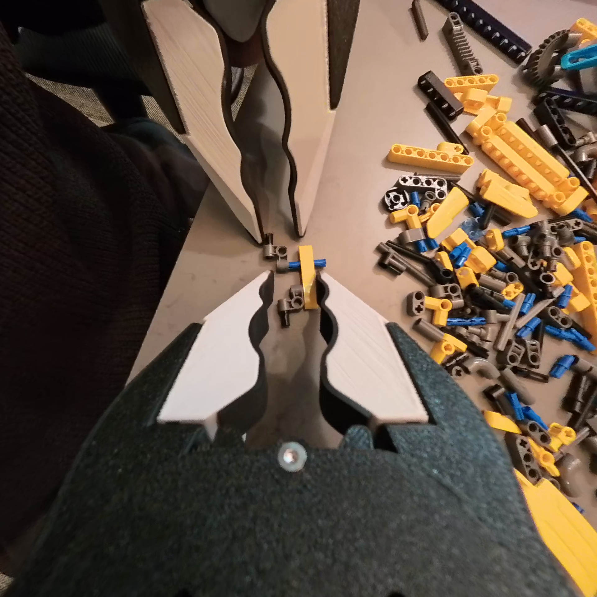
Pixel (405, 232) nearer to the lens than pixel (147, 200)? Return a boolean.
True

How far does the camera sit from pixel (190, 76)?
10.2cm

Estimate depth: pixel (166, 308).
15.2cm

